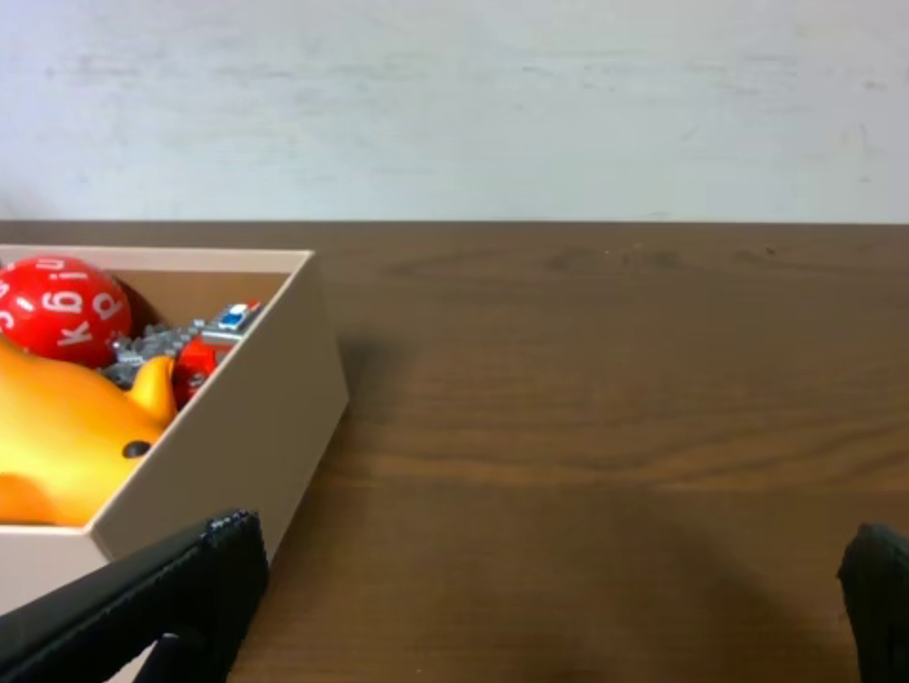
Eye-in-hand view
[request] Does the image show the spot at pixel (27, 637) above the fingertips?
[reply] no
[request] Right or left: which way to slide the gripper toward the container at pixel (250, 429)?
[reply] left
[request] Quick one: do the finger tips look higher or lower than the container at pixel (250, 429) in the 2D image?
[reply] lower
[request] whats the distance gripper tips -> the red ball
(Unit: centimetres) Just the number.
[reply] 32.4
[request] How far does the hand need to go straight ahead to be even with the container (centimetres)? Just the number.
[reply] 15.7
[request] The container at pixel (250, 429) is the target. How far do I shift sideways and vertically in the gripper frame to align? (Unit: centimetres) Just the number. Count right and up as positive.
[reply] -13.2, -7.7
